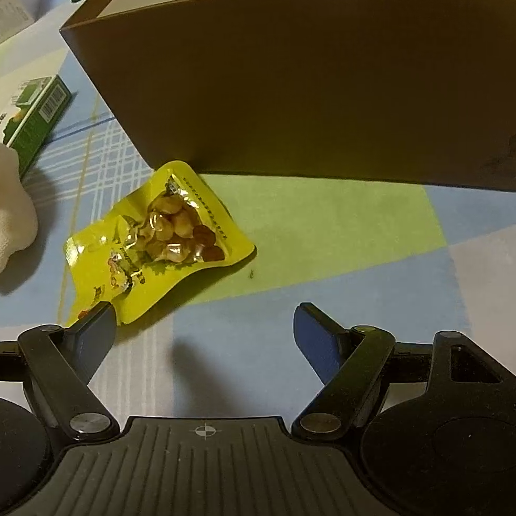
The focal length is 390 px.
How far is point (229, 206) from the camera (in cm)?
23.3
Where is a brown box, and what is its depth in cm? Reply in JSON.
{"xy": [373, 26], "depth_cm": 12.7}
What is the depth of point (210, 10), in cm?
14.4
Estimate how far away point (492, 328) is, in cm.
14.4
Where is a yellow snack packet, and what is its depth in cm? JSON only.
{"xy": [172, 228], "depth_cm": 21.6}
